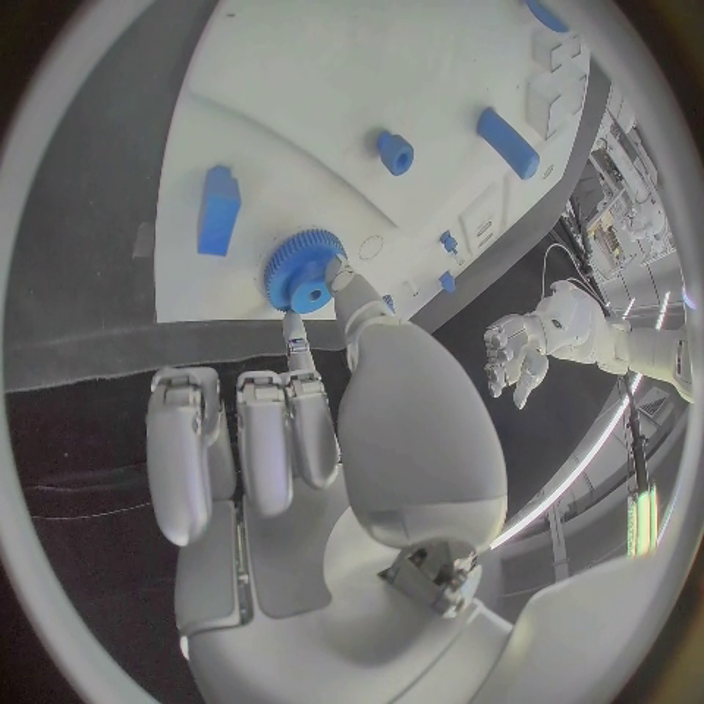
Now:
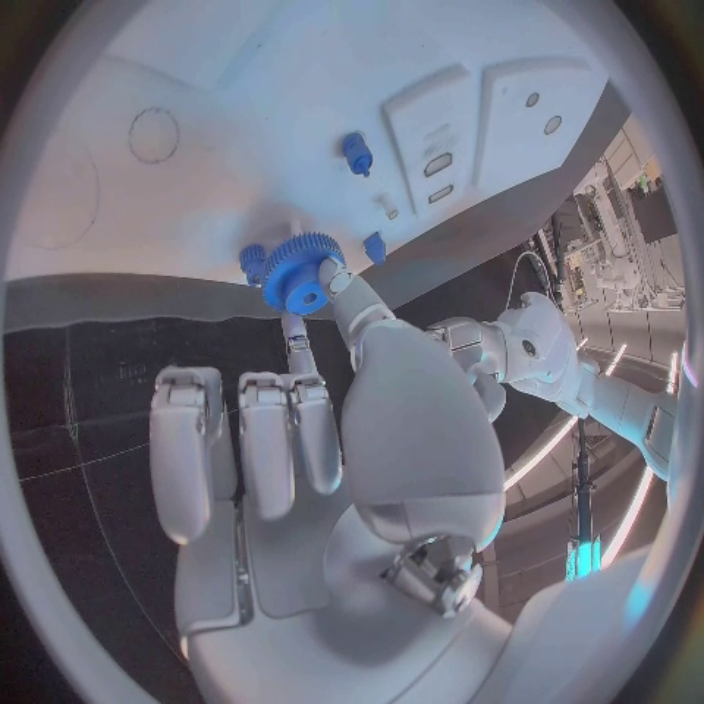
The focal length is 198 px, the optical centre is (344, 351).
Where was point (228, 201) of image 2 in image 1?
[385, 274]
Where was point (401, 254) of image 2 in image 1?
[459, 279]
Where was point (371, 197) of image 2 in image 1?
[448, 254]
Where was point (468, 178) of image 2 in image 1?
[500, 223]
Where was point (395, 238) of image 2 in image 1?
[457, 271]
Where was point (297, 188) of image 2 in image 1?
[416, 261]
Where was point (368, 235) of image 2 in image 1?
[442, 273]
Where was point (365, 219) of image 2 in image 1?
[443, 266]
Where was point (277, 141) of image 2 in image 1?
[416, 243]
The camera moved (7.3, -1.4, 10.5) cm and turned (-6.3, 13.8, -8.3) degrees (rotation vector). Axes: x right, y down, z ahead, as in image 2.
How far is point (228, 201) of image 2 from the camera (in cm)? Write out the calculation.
Match in image 1: (385, 274)
Lens distortion: too large to triangulate
Estimated depth ~ 9.0 cm
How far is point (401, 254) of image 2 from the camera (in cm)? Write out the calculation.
Match in image 1: (459, 279)
Lens distortion: too large to triangulate
Estimated depth ~ 26.0 cm
